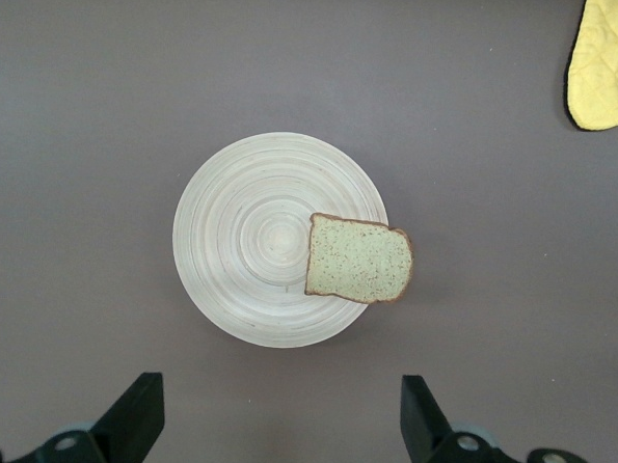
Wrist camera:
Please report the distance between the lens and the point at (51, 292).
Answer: around 0.607 metres
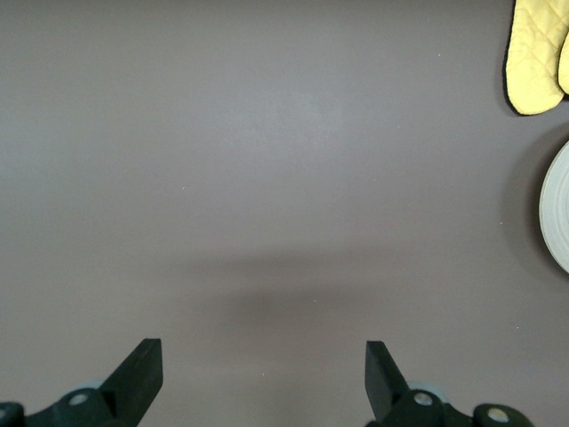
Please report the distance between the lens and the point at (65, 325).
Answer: around 0.603 metres
